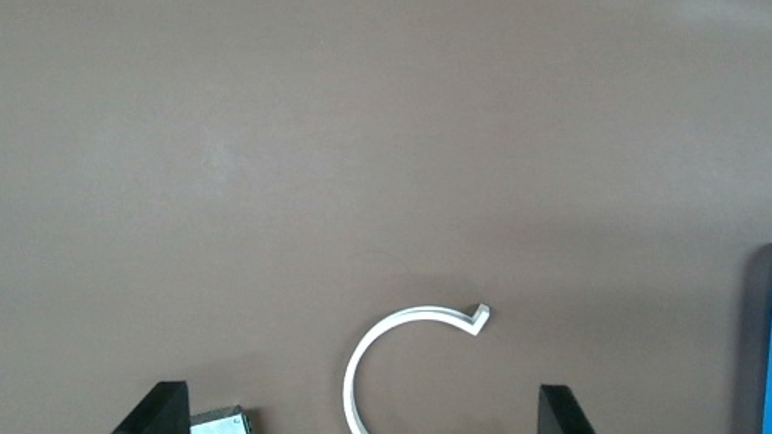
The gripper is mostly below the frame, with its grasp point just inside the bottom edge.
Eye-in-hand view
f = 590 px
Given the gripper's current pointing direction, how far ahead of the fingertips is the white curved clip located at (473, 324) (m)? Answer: Around 0.388 metres.
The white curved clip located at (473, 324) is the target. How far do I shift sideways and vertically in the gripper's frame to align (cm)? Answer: Right 7.8 centimetres, down 9.6 centimetres.
